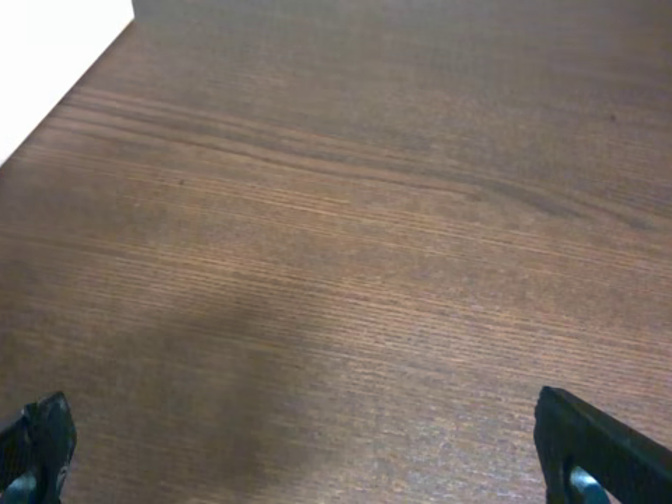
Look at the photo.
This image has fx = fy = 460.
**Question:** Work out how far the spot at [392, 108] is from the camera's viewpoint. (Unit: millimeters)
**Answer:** 290 millimeters.

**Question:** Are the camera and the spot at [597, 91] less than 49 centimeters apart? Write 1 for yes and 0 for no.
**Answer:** 1

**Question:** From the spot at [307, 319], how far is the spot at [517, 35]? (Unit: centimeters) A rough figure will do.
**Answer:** 29 centimeters.

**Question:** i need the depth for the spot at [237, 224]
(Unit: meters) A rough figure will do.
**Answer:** 0.22 meters.

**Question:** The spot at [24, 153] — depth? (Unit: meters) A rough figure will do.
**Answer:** 0.22 meters.

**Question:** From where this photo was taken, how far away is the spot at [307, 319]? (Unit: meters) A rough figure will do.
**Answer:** 0.21 meters.

